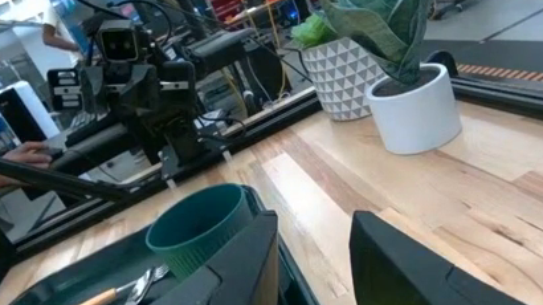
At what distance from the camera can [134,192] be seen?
0.76m

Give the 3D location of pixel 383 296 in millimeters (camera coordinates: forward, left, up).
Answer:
(78, -21, -27)

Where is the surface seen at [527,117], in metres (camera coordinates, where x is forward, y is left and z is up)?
(0.487, -0.293, 0.040)

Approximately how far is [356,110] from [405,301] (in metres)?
0.63

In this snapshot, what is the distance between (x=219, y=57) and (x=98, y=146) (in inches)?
16.56

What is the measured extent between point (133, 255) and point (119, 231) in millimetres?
123

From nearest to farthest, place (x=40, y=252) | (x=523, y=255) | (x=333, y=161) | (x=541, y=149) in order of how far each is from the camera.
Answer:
(x=523, y=255) → (x=541, y=149) → (x=333, y=161) → (x=40, y=252)

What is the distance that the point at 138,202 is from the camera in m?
0.76

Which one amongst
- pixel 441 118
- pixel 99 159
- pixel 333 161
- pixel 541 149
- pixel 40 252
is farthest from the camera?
pixel 99 159

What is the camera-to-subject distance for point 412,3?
459 millimetres

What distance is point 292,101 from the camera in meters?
0.86

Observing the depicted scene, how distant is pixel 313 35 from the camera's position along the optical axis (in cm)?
69.2

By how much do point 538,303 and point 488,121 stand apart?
288mm

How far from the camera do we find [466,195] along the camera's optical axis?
407 millimetres

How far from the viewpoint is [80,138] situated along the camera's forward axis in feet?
3.96

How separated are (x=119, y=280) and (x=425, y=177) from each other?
0.39 meters

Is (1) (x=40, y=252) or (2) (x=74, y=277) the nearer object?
(2) (x=74, y=277)

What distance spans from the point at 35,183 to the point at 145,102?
348 mm

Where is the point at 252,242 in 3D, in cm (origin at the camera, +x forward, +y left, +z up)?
(8.4, 0.4, -1.8)

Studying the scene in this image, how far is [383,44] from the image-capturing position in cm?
48.0

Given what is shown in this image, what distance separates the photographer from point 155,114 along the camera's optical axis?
0.62 m

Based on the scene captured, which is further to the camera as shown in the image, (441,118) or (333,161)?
(333,161)

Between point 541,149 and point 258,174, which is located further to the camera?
point 258,174
